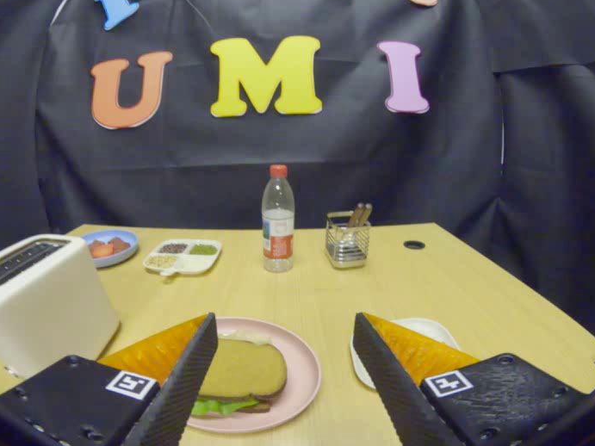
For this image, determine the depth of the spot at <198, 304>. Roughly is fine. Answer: 17 in.
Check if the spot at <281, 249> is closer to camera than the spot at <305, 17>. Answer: Yep.
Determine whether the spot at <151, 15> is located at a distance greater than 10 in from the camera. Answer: Yep.
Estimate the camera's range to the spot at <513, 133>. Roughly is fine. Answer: 28 in.
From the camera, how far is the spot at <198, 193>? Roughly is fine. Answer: 34 in.
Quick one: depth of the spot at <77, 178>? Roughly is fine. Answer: 30 in.
